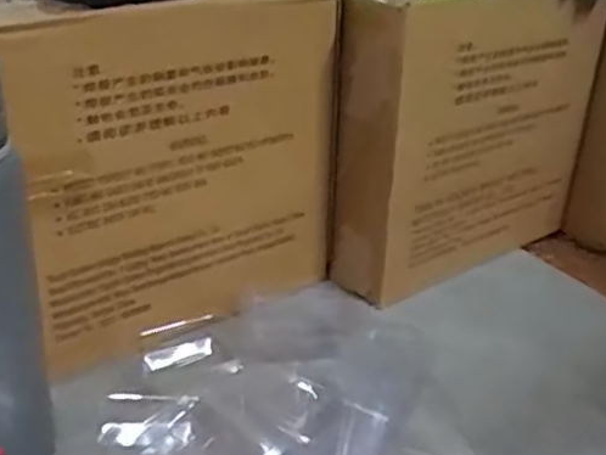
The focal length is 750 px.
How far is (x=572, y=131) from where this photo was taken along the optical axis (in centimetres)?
75.7

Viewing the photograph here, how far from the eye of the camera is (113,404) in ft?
1.76

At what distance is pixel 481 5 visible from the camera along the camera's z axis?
60.0 centimetres

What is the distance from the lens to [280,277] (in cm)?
67.3

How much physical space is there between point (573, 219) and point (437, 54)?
0.32 m

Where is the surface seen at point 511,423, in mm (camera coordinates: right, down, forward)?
(149, 140, 544)

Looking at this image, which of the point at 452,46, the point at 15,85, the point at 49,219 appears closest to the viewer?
the point at 15,85

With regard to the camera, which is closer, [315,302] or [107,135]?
[107,135]

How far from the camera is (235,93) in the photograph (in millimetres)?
577

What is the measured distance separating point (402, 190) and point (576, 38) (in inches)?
9.64

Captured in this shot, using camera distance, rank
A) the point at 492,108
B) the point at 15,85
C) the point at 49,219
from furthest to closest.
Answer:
the point at 492,108, the point at 49,219, the point at 15,85

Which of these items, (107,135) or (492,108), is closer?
(107,135)

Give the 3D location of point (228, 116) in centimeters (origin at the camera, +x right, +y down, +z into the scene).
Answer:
(-5.8, -8.6, 58.0)

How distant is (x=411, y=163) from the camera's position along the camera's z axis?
62.9cm

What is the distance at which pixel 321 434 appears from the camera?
0.50 metres

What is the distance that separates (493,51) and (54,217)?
1.252ft

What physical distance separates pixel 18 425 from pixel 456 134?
407mm

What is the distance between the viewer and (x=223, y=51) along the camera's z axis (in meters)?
0.55

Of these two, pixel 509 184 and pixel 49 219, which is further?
pixel 509 184

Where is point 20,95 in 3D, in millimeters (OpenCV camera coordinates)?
(-177, -83, 473)

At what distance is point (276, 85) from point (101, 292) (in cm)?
20.9

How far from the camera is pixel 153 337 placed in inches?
24.20

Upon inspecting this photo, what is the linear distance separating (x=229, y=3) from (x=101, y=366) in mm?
293
